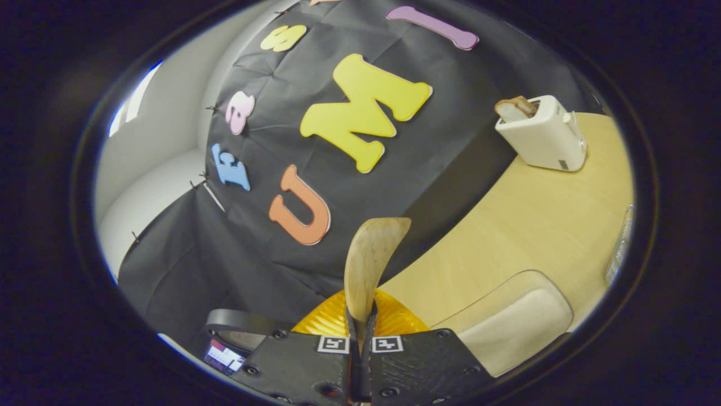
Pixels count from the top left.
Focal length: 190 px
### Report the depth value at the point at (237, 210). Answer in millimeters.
about 922 millimeters

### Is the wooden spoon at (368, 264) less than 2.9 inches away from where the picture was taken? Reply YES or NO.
NO

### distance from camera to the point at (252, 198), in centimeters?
about 83.5 centimeters

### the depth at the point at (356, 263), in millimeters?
about 99 millimeters

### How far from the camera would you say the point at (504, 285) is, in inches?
about 10.4 inches

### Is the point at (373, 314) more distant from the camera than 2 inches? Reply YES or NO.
YES

